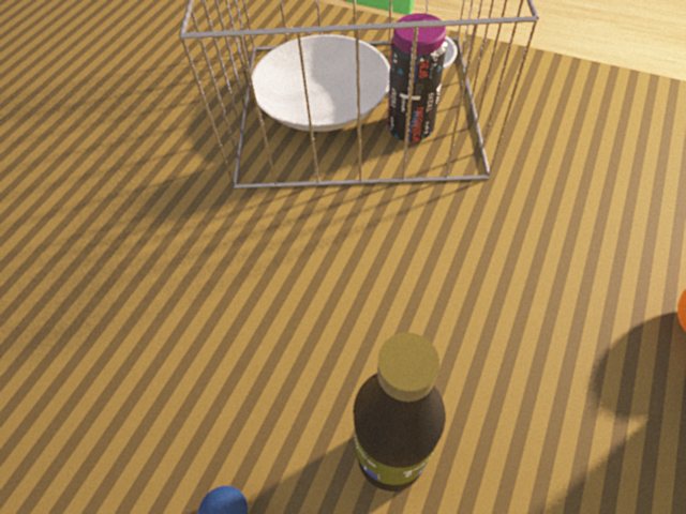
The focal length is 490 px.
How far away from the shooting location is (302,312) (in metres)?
0.514

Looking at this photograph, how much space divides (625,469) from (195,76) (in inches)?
20.62

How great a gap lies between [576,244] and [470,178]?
5.60 inches

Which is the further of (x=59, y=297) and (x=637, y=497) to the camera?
(x=59, y=297)

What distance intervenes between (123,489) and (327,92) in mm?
537

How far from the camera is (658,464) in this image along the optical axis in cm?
42.1

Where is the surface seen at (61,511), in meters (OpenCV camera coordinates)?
(-0.242, 0.219, 0.422)

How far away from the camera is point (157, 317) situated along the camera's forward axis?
0.519m

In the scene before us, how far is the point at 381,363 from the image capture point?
9.45 inches

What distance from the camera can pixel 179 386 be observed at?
1.566 feet

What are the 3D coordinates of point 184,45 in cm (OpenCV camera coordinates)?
(-14.2, -19.1, 44.2)

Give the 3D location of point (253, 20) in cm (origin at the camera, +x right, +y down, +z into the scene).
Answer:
(-14.6, -38.6, 80.3)

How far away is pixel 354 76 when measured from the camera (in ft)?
2.295

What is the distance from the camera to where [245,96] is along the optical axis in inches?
27.31

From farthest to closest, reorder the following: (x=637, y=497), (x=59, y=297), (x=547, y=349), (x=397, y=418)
(x=59, y=297), (x=547, y=349), (x=637, y=497), (x=397, y=418)

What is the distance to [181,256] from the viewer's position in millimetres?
559

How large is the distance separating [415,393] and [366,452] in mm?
114

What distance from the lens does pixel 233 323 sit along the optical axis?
510 millimetres

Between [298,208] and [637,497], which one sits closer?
[637,497]

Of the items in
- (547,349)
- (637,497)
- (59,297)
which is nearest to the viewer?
(637,497)

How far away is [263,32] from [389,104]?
8.59 inches

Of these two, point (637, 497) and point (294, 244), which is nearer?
point (637, 497)

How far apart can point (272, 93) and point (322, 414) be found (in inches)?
17.35
